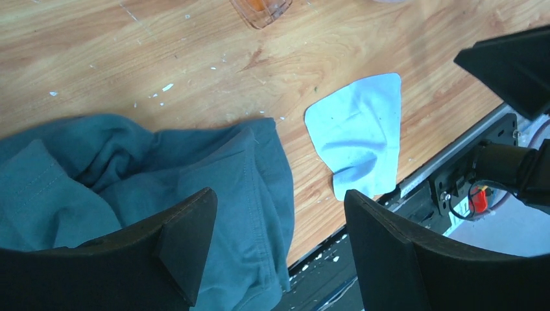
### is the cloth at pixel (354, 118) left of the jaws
nope

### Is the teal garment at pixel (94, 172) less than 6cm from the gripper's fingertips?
nope

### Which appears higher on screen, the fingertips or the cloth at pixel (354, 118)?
In the picture, the cloth at pixel (354, 118) appears higher than the fingertips.

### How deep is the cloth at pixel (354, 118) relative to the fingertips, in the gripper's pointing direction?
About 13.6cm, forward only.

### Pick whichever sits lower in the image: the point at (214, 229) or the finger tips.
The point at (214, 229) is lower in the image.

